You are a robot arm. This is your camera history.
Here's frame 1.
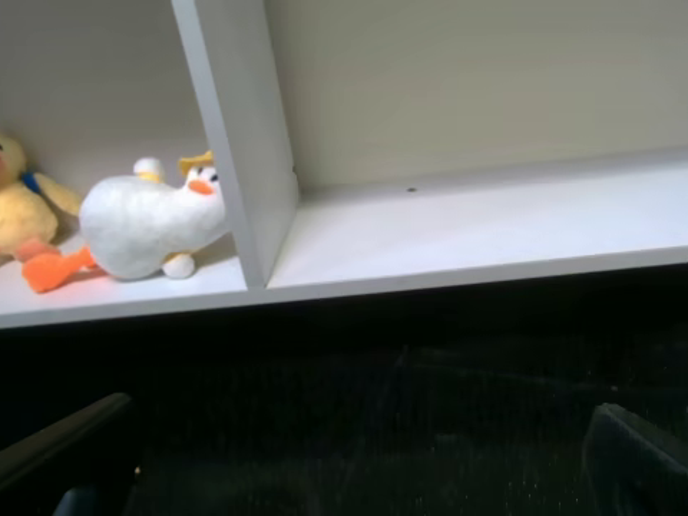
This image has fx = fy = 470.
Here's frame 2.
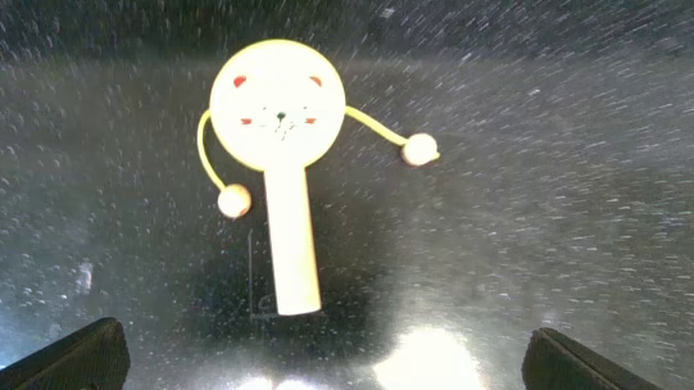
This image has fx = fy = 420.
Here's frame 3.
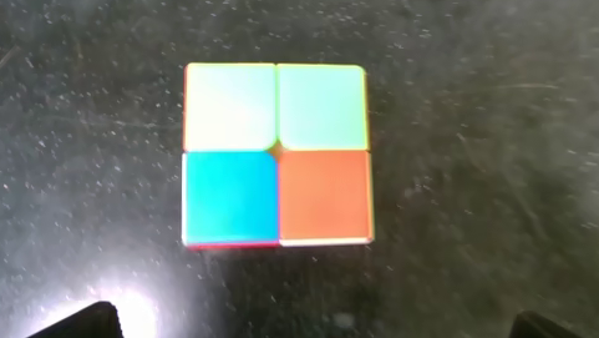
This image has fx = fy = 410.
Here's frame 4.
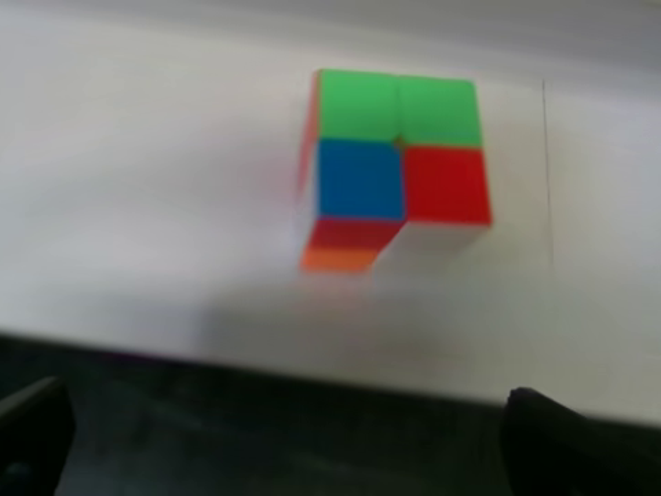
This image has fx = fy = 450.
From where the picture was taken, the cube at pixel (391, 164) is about 13.3 centimeters away.
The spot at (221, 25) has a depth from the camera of 19.9 centimeters.
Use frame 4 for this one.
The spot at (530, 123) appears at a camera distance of 21.1 centimeters.
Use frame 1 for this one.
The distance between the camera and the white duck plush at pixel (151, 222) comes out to 33.4 centimeters.
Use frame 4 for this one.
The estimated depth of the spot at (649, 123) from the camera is 22.1 centimeters.
